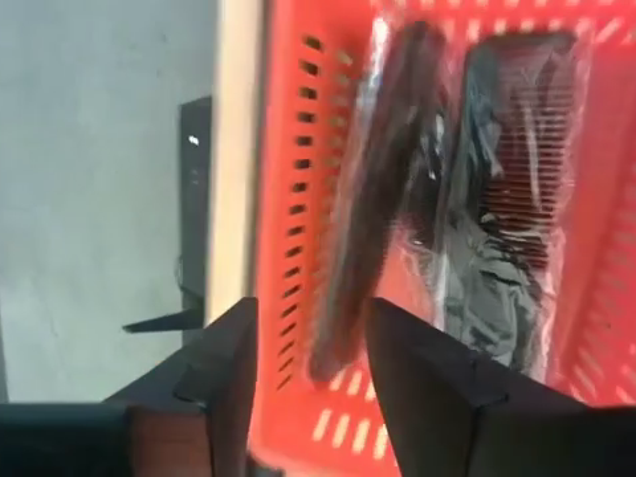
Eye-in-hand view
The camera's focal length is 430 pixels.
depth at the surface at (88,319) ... 1.225 metres
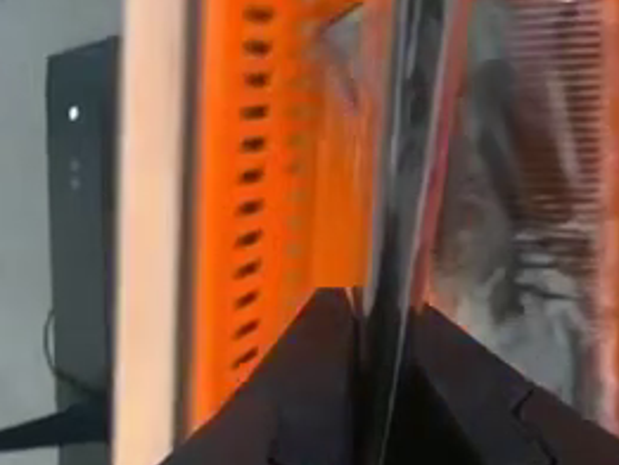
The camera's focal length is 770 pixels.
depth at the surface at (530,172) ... 0.177 metres
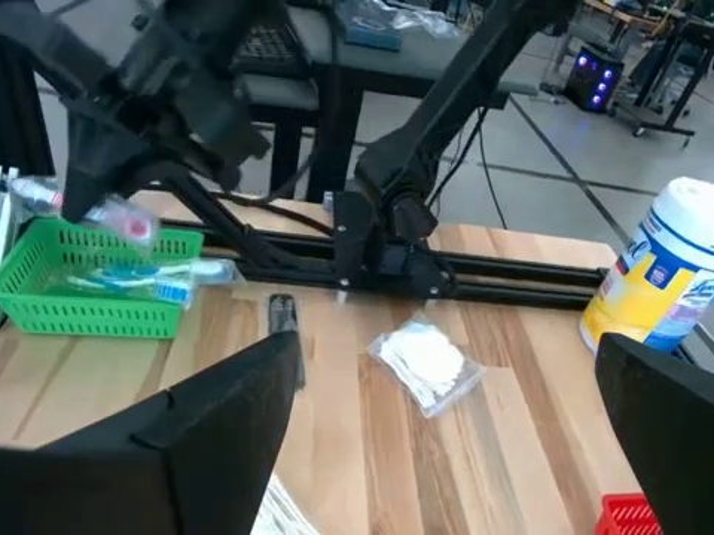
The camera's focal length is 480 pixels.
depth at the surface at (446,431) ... 0.445 metres
